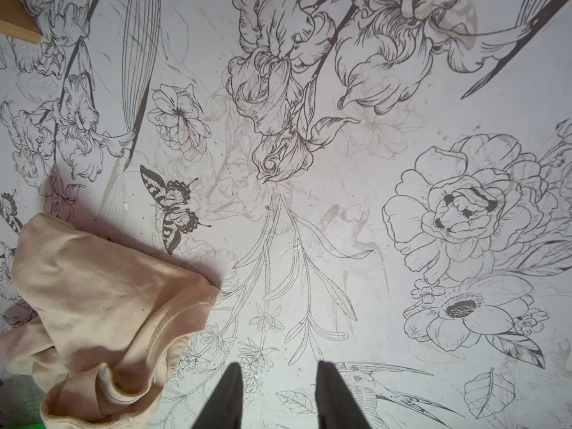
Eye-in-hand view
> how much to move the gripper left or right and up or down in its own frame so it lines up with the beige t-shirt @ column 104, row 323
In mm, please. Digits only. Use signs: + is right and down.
-184, 113
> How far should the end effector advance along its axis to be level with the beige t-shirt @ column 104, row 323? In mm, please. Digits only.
136
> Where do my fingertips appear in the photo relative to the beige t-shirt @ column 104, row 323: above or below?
below
